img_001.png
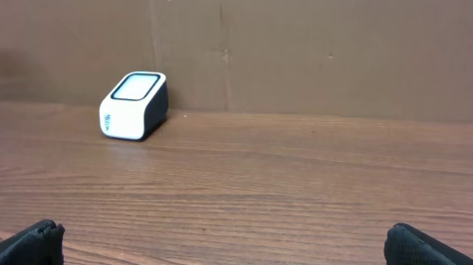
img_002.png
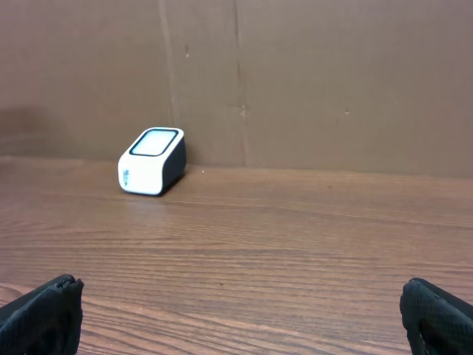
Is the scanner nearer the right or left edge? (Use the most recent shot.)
left
